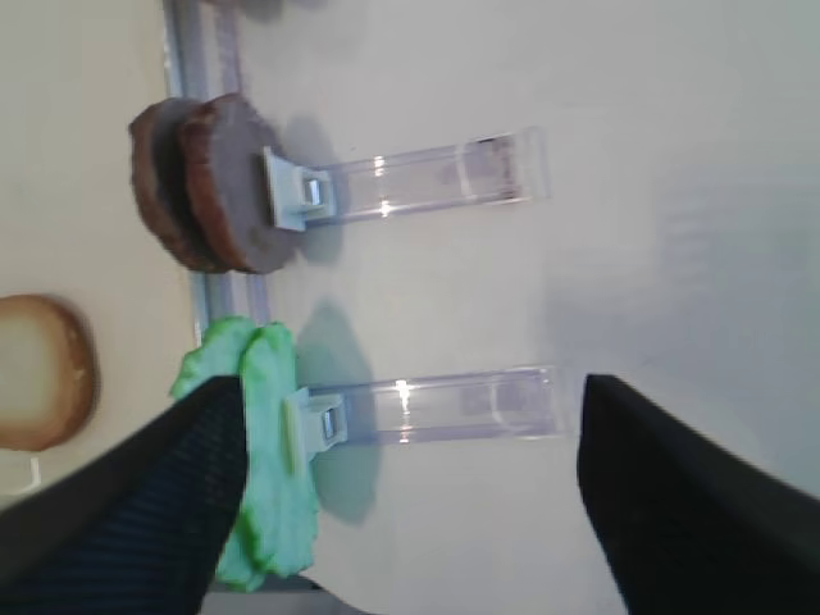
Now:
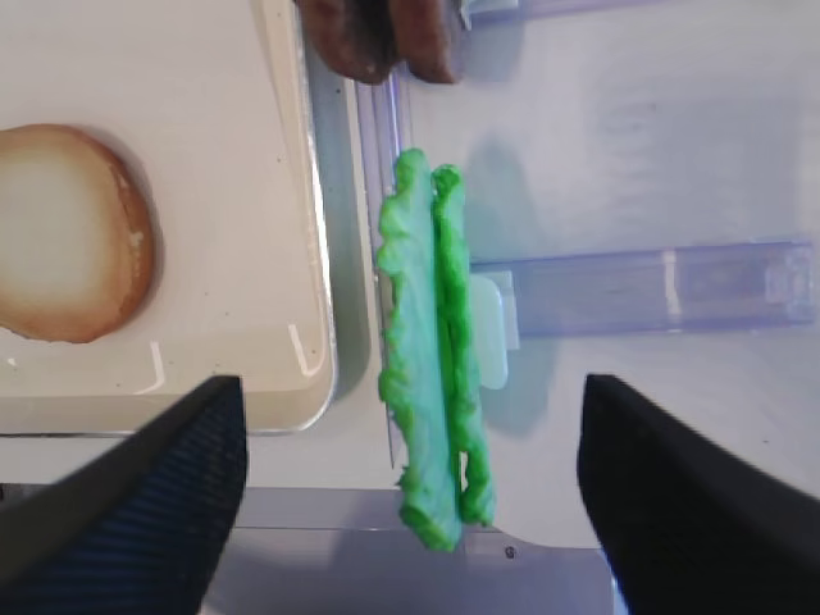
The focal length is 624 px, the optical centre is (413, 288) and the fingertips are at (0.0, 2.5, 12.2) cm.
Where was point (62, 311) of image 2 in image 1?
[23, 429]
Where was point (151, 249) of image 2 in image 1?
[92, 382]
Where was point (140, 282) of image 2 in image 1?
[80, 406]
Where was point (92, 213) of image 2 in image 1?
[50, 356]
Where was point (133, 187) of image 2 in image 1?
[81, 338]
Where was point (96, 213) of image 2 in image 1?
[52, 356]
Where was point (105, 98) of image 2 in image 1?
[68, 275]
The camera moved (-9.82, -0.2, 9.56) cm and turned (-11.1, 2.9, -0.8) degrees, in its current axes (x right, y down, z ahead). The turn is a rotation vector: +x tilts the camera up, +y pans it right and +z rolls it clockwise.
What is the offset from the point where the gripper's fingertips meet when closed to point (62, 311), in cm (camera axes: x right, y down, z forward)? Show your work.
Match in image 1: (23, 429)
Lens distortion: small
With the camera's turn undone = (23, 429) rotated by (11.1, -2.9, 0.8) degrees = (-13, 303)
Shift in x = -13 − 62 = -75 px
Pixels from centre = -13 − 413 = -426 px
Depth = (focal length × move right − pixels from centre × move ahead) ÷ shift = (624 × (-9.82) − (-426) × 9.56) ÷ (-75) = (-6127.68 − (-4072.56)) ÷ (-75) = -2055.12 ÷ (-75) = 27.4 cm
Right of the camera ≈ -15.2 cm
Down from the camera ≈ 1.0 cm
Offset = (right, down, depth) − fingertips = (-15.2, 1.0, 27.4) − (0.0, 2.5, 12.2) = (-15.2, -1.5, 15.2) cm
Between the fingers? no
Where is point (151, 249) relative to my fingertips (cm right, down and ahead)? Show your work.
Match in image 1: (92, 382)
Lens distortion: small
With the camera's turn undone = (92, 382) rotated by (11.1, -2.9, 0.8) degrees = (54, 256)
Shift in x = 54 − 151 = -97 px
Pixels from centre = 54 − 413 = -359 px
Depth = (focal length × move right − pixels from centre × move ahead) ÷ shift = (624 × (-9.82) − (-359) × 9.56) ÷ (-97) = (-6127.68 − (-3432.04)) ÷ (-97) = -2695.64 ÷ (-97) = 27.8 cm
Right of the camera = (x − centre x) × depth ÷ focal length = (151 − 413) × 27.8 ÷ 624 = -11.7 cm
Down from the camera = (y − centre y) × depth ÷ focal length = (249 − 288) × 27.8 ÷ 624 = -1.7 cm
Offset = (right, down, depth) − fingertips = (-11.7, -1.7, 27.8) − (0.0, 2.5, 12.2) = (-11.7, -4.2, 15.6) cm
Between the fingers? no
